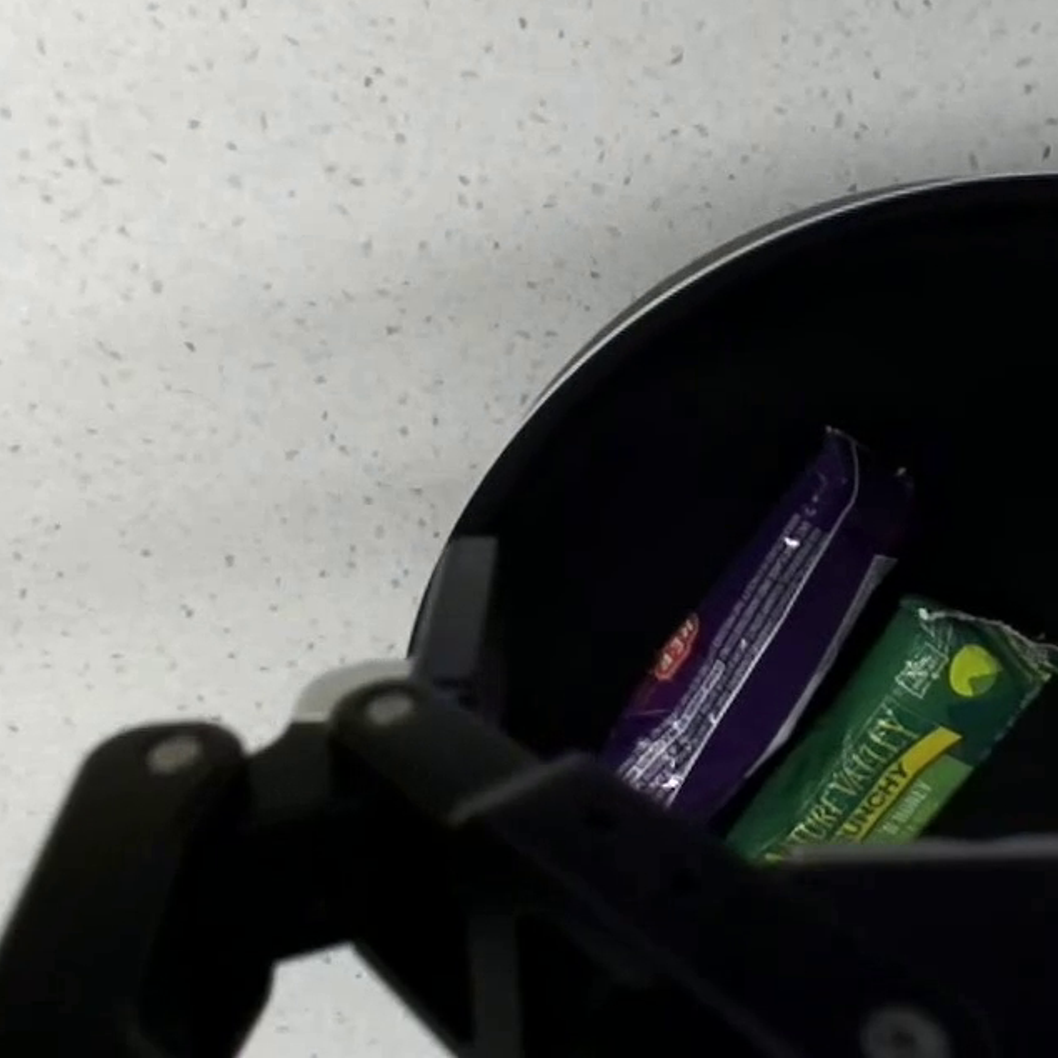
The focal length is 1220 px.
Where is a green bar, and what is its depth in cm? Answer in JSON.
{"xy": [908, 727], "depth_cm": 32.5}
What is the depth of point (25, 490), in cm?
32.1
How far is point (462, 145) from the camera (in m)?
0.291
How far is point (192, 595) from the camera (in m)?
0.334
